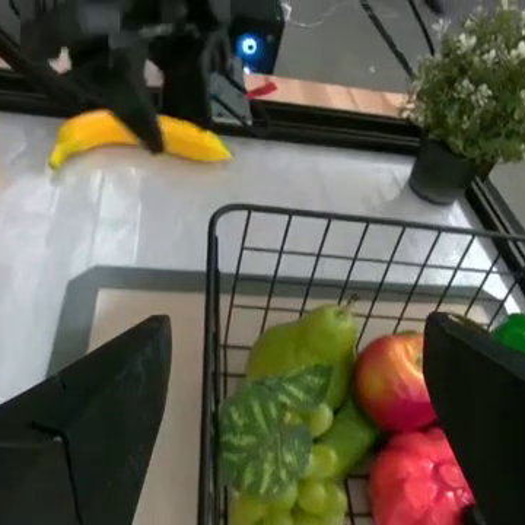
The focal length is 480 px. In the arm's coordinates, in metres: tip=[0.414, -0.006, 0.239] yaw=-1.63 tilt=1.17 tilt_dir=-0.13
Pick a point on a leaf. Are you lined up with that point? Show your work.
Leaf: at (263, 444)
Going straight down, the gripper lands: below the image
Offset right in the image: about 0.012 m
Offset up in the image: about 0.035 m
Image right, in the arm's axes = (cos(yaw), sin(yaw)) = (cos(-1.63), sin(-1.63)) = (-0.059, -0.998)
Image up, in the arm's axes = (-sin(yaw), cos(yaw)) = (0.998, -0.059)
Move = offset right * image right + offset up * image up = 0.012 * (-0.059, -0.998) + 0.035 * (0.998, -0.059) = (0.034, -0.014) m
New position = tip + move = (0.414, -0.006) + (0.034, -0.014) = (0.448, -0.020) m
Distance to move = sqrt(0.034^2 + (-0.014)^2) = 0.037 m
Lined up (within 0.02 m)? 0.037 >= 0.02, so no
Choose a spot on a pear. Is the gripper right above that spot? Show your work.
Pear: at (305, 341)
Going straight down, the gripper lands: below the image
Offset right in the image: about 0.044 m
Offset up in the image: about 0.119 m
Image right, in the arm's axes = (cos(yaw), sin(yaw)) = (cos(-1.63), sin(-1.63)) = (-0.059, -0.998)
Image up, in the arm's axes = (-sin(yaw), cos(yaw)) = (0.998, -0.059)
Move = offset right * image right + offset up * image up = 0.044 * (-0.059, -0.998) + 0.119 * (0.998, -0.059) = (0.116, -0.051) m
New position = tip + move = (0.414, -0.006) + (0.116, -0.051) = (0.530, -0.057) m
Distance to move = sqrt(0.116^2 + (-0.051)^2) = 0.127 m
Lined up (within 0.02 m)? 0.127 >= 0.02, so no
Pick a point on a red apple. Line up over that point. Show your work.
Red apple: at (393, 398)
Going straight down, the gripper lands: below the image
Offset right in the image: about 0.098 m
Offset up in the image: about 0.085 m
Image right, in the arm's axes = (cos(yaw), sin(yaw)) = (cos(-1.63), sin(-1.63)) = (-0.059, -0.998)
Image up, in the arm's axes = (-sin(yaw), cos(yaw)) = (0.998, -0.059)
Move = offset right * image right + offset up * image up = 0.098 * (-0.059, -0.998) + 0.085 * (0.998, -0.059) = (0.079, -0.103) m
New position = tip + move = (0.414, -0.006) + (0.079, -0.103) = (0.493, -0.109) m
Distance to move = sqrt(0.079^2 + (-0.103)^2) = 0.130 m
Lined up before the move (within 0.02 m)? 0.130 >= 0.02, so no
